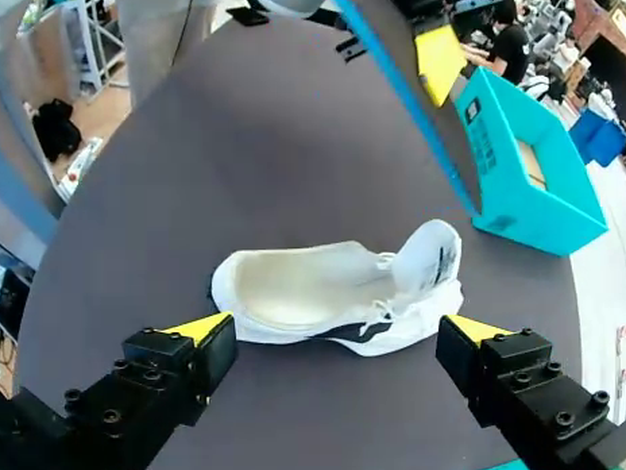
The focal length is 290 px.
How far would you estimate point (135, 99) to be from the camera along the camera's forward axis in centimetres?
71.7

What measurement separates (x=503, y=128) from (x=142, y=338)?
528 millimetres

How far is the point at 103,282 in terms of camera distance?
28.7 cm

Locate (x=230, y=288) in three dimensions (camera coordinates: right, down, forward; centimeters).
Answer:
(-6.5, 4.2, 21.3)

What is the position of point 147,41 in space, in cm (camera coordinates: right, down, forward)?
(-49.2, -53.4, 56.9)

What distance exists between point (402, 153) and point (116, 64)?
2217 mm

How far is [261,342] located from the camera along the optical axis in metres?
0.296

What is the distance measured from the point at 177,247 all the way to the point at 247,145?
0.632 ft

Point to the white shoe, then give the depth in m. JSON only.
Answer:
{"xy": [333, 295], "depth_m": 0.275}

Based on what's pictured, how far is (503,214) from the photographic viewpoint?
15.02 inches

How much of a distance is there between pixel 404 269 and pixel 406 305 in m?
0.035

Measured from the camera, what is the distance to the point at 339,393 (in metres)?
0.290

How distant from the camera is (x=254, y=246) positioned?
352mm

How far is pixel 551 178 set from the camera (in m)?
0.528

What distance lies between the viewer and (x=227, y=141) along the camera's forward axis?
1.368ft

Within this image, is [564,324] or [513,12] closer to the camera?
[564,324]

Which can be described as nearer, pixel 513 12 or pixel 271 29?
pixel 271 29

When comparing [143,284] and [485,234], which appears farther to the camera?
[485,234]
